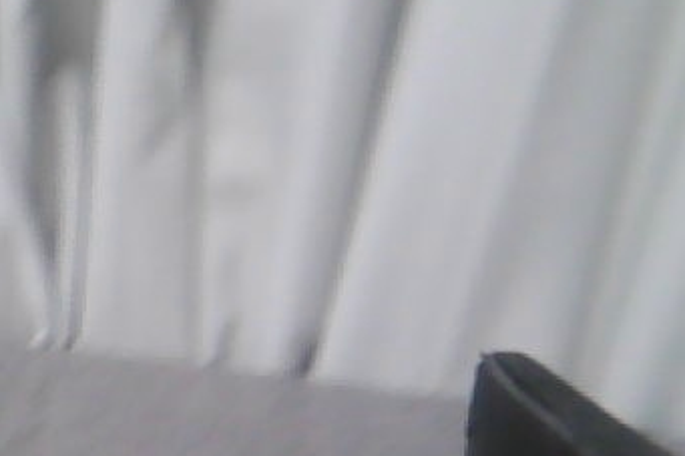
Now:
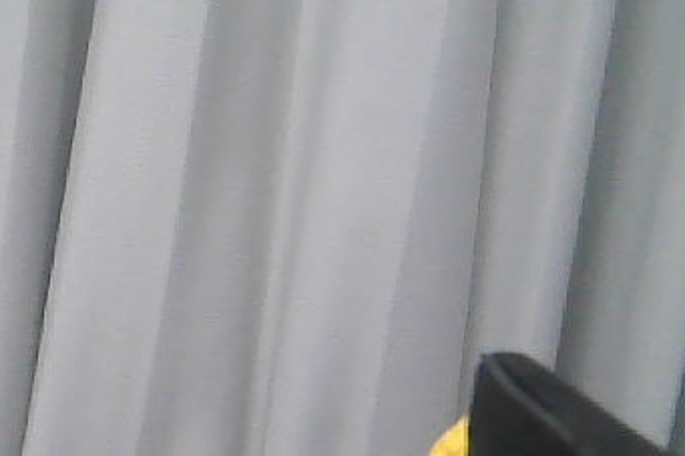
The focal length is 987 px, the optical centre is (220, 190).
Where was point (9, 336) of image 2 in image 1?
[333, 156]
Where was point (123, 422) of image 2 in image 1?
[456, 265]
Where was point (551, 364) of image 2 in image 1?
out of view
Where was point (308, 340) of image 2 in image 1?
out of view
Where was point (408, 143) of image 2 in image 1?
out of view
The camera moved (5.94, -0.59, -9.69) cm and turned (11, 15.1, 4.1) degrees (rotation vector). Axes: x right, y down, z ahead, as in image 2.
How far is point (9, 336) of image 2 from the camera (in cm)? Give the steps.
Same point in image 1: (333, 156)
Lens distortion: small
Without the rotation = (333, 156) rotated by (-11, -15.1, -4.1) degrees = (75, 349)
Shift in x = 75 − 9 = 66 px
Pixels from centre = 75 − 220 = -145 px
Depth = (focal length × move right − pixels from centre × move ahead) / shift = (987 × 5.94 − (-145) × (-9.69)) / 66 = (5862.78 − 1405.05) / 66 = 4457.73 / 66 = 67.5 cm
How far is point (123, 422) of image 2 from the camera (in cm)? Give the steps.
Same point in image 1: (456, 265)
Lens distortion: small
Without the rotation = (456, 265) rotated by (-11, -15.1, -4.1) degrees = (206, 449)
Shift in x = 206 − 123 = 83 px
Pixels from centre = 206 − 220 = -14 px
Depth = (focal length × move right − pixels from centre × move ahead) / shift = (987 × 5.94 − (-14) × (-9.69)) / 83 = (5862.78 − 135.66) / 83 = 5727.12 / 83 = 69.0 cm
